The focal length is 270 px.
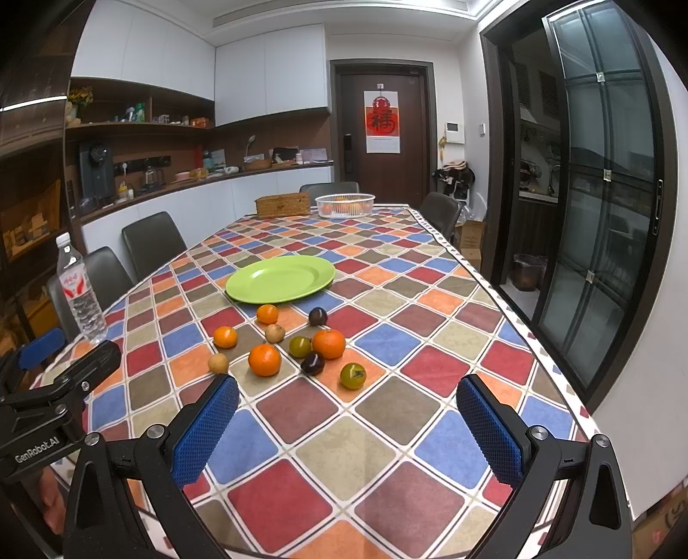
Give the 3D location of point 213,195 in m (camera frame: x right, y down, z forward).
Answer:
(-1.031, -0.775, 1.741)

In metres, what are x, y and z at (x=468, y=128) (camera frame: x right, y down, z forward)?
(1.100, -1.529, 1.881)

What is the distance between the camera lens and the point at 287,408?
256 mm

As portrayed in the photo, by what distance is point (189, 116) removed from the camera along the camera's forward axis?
1720 millimetres

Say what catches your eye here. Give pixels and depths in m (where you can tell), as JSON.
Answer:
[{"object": "bare green plate", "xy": [281, 278], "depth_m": 0.536}, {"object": "water bottle", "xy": [81, 293]}]

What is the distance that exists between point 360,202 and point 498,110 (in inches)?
59.44

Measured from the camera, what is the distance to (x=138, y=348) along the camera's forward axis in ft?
1.104

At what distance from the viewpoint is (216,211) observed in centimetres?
181.2

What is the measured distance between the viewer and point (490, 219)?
1827mm

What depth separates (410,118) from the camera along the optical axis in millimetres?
2148

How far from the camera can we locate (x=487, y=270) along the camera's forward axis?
6.667ft

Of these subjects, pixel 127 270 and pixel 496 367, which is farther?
pixel 127 270

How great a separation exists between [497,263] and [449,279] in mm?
1829

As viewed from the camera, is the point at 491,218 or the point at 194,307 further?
the point at 491,218

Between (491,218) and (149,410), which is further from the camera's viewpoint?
(491,218)

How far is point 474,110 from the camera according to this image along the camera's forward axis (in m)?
1.691

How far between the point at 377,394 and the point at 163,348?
0.332m

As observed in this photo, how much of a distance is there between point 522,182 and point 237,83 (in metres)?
2.708
